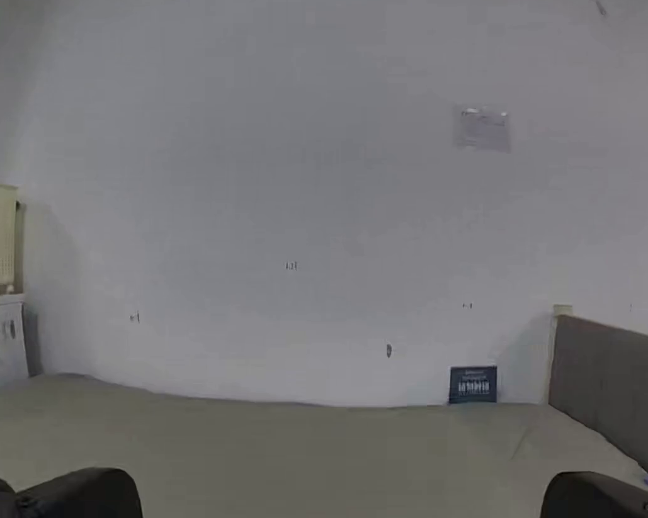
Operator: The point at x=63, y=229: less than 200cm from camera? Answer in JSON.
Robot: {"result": true}
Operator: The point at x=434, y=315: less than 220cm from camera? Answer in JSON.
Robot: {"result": true}
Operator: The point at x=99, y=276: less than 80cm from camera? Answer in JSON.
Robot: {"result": false}
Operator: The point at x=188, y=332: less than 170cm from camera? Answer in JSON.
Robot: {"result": true}
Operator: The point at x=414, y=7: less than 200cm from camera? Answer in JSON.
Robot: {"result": true}
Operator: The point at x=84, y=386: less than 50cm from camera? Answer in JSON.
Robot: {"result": false}
